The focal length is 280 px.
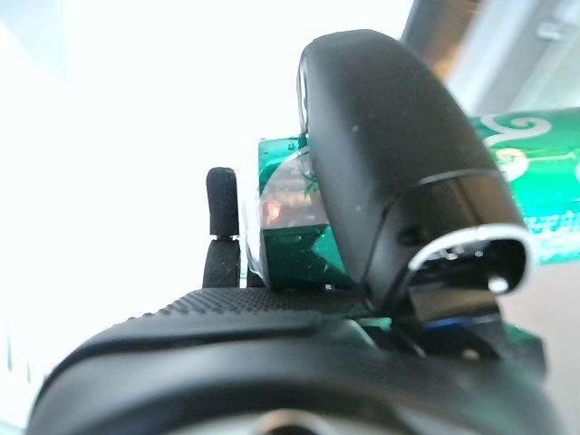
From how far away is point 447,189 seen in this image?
0.153 ft

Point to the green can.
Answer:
[534,200]
